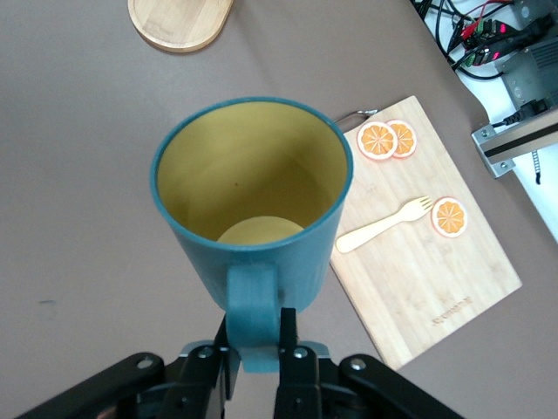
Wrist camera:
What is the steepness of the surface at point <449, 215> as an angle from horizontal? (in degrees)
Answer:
1
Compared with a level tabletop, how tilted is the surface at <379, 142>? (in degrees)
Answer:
4
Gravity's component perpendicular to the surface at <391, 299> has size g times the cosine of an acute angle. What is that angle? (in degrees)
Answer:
2
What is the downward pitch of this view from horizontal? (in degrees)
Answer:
80
